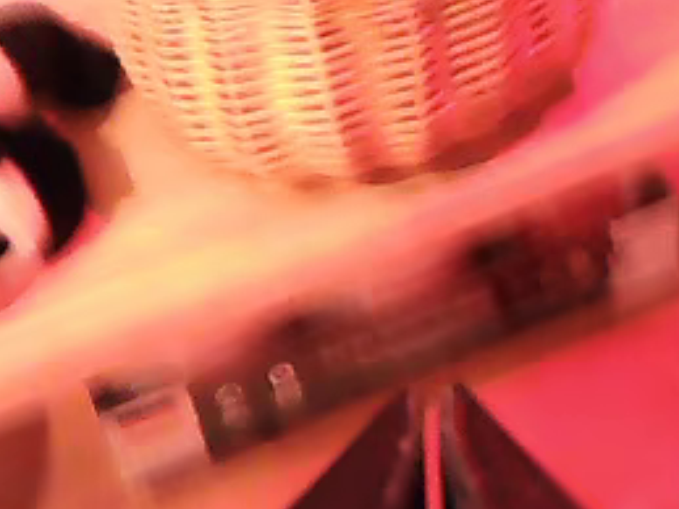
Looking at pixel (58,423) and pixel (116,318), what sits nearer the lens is pixel (116,318).
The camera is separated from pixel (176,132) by 19 inches.
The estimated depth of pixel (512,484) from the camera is 4 inches.
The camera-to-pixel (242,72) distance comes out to 18 inches.
